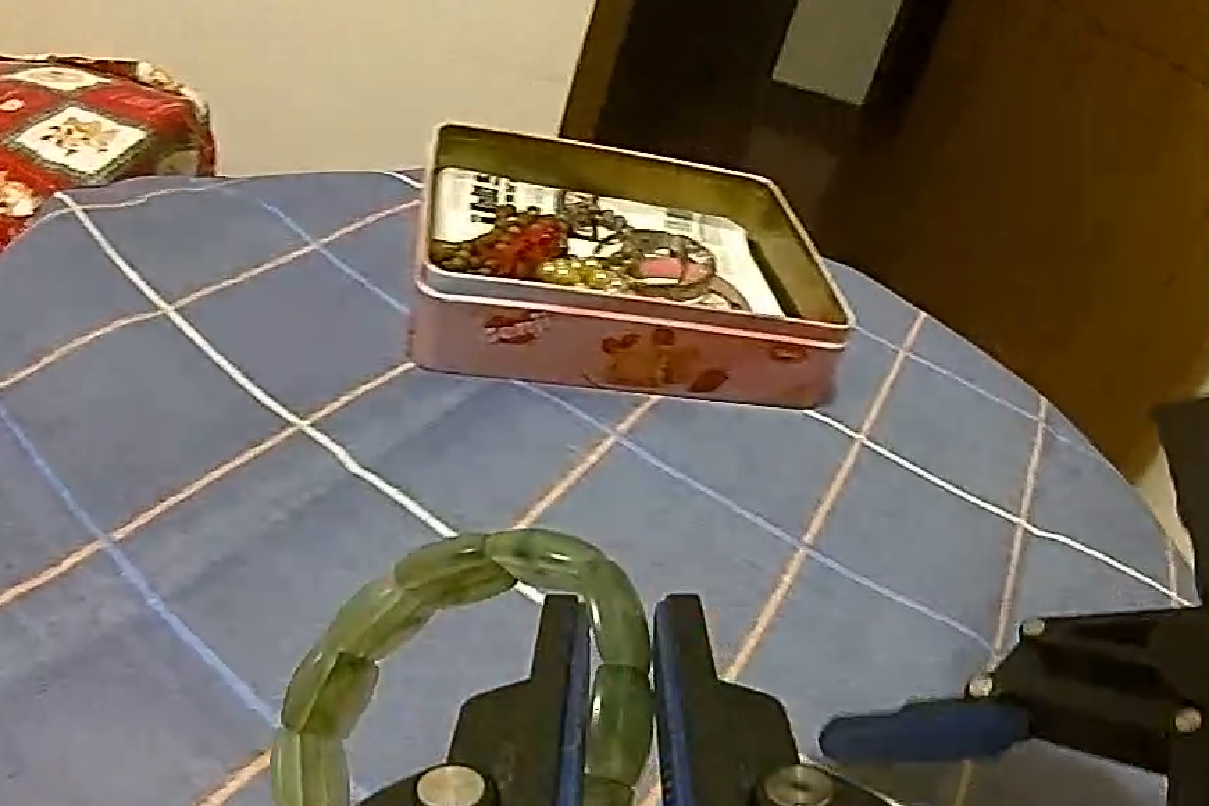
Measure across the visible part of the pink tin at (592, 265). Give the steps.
True span ≈ 21.0 cm
Edge pixels: (418, 245), (842, 294)
Apparent span = √((842 - 418)² + (294 - 245)²) = 427 px
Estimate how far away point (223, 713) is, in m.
0.203
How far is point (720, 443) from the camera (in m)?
0.362
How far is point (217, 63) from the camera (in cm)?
129.4
